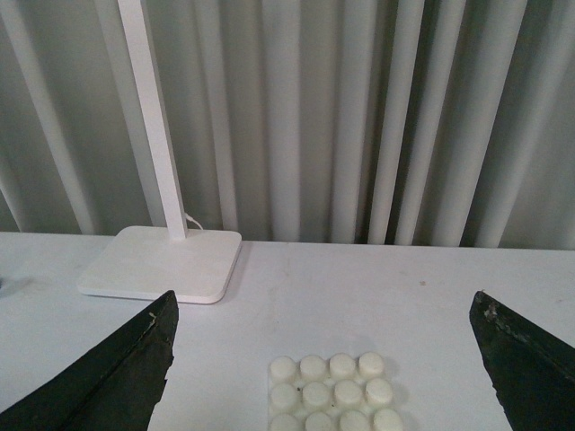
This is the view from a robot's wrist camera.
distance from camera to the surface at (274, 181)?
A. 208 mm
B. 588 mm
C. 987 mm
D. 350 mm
B
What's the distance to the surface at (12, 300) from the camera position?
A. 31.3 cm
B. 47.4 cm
B
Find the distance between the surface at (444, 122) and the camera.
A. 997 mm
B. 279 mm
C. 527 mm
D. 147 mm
C
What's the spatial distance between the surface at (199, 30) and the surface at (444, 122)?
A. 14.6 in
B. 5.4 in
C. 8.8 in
A
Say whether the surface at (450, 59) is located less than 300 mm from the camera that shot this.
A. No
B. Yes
A
